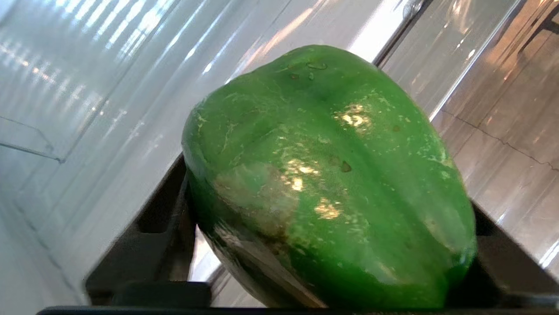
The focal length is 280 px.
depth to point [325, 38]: 25 centimeters.
